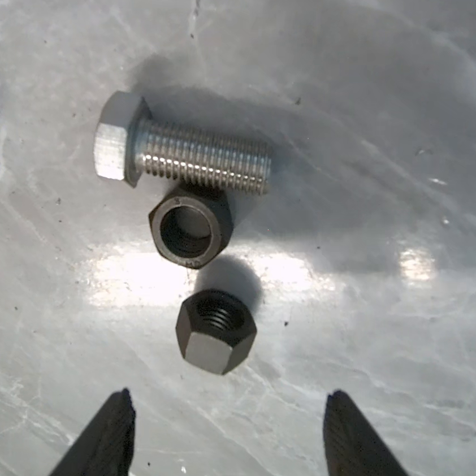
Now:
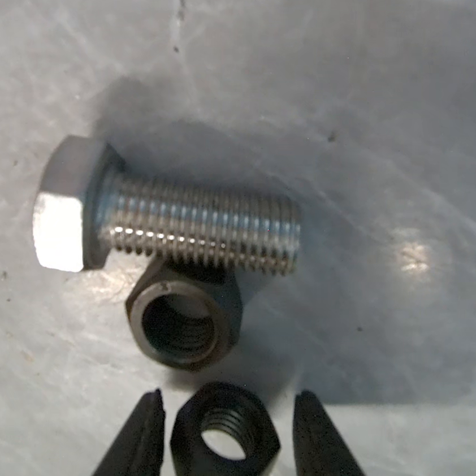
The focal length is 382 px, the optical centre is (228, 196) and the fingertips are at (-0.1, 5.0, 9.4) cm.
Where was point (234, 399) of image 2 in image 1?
[223, 300]
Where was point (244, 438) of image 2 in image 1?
[229, 323]
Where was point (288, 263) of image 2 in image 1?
[262, 185]
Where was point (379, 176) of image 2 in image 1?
[331, 131]
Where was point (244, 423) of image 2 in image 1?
[231, 317]
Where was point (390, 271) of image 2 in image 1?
[340, 202]
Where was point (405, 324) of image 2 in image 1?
[351, 244]
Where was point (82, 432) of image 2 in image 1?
[108, 331]
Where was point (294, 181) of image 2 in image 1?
[271, 132]
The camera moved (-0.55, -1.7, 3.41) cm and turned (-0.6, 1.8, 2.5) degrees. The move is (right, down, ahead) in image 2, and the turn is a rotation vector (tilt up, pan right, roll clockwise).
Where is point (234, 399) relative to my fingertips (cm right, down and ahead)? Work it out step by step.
Match in image 1: (223, 300)
Lens distortion: small
Without the rotation = (223, 300) rotated by (0.6, -1.8, -2.5) degrees = (215, 296)
Disparity in y = 296 − 399 = -103 px
Pixels from centre = 296 − 196 = 100 px
Depth = (focal length × move down − pixels from centre × move ahead) / disparity = (382 × (-1.7) − 100 × 3.41) / (-103) = (-649.4 − 341) / (-103) = -990.4 / (-103) = 9.6 cm
Right of the camera ≈ 0.1 cm
Down from the camera ≈ 4.8 cm
Offset = (right, down, depth) − fingertips = (0.1, 4.8, 9.6) − (-0.1, 5.0, 9.4) = (0.2, -0.2, 0.2) cm
Would the fingertips close on that exact spot? yes
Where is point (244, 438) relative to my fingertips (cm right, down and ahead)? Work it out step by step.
Match in image 1: (229, 323)
Lens distortion: small
Without the rotation = (229, 323) rotated by (0.6, -1.8, -2.5) degrees = (222, 319)
Disparity in y = 319 − 438 = -119 px
Pixels from centre = 319 − 196 = 123 px
Depth = (focal length × move down − pixels from centre × move ahead) / disparity = (382 × (-1.7) − 123 × 3.41) / (-119) = (-649.4 − 419.43) / (-119) = -1068.83 / (-119) = 9.0 cm
Right of the camera ≈ 0.4 cm
Down from the camera ≈ 5.4 cm
Offset = (right, down, depth) − fingertips = (0.4, 5.4, 9.0) − (-0.1, 5.0, 9.4) = (0.5, 0.4, -0.4) cm
Would the fingertips close on that exact spot? yes
